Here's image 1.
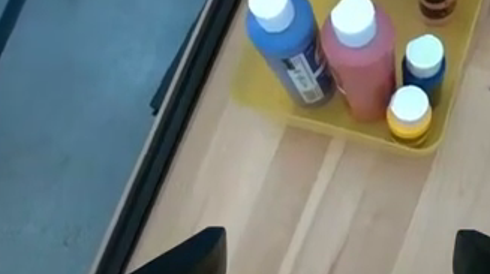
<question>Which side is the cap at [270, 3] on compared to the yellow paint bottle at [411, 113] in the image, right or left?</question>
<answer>Left</answer>
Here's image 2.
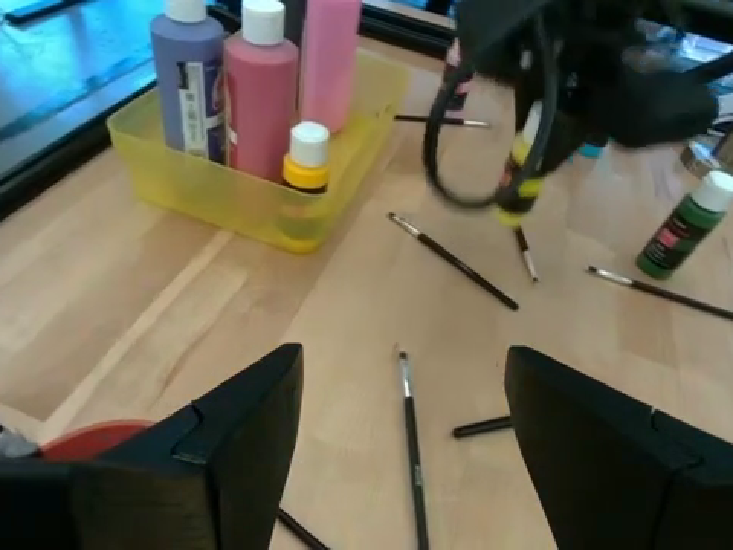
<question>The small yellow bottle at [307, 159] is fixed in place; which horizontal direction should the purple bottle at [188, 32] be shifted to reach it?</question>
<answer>Right</answer>
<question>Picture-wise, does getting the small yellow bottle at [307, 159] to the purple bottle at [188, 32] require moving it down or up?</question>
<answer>Up</answer>
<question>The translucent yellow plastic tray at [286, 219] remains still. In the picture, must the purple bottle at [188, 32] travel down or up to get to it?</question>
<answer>Down</answer>
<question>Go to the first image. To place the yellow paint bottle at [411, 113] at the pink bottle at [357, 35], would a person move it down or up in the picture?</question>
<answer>Up</answer>
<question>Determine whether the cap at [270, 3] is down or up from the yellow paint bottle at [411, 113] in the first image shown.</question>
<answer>Up</answer>
